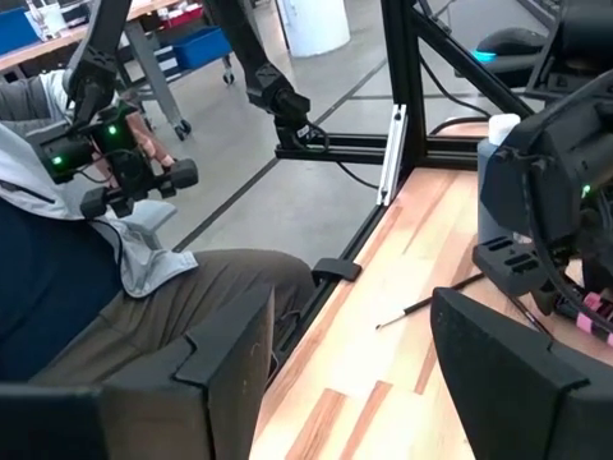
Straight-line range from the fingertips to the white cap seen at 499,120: 360 mm.
